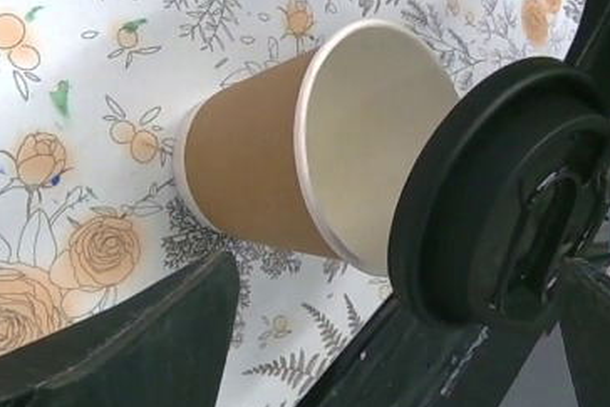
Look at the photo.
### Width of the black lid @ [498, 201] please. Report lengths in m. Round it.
0.08 meters

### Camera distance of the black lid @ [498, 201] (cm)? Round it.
17 centimeters

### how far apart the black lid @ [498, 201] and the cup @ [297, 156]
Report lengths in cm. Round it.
6 centimeters

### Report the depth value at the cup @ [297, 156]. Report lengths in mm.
195 millimeters

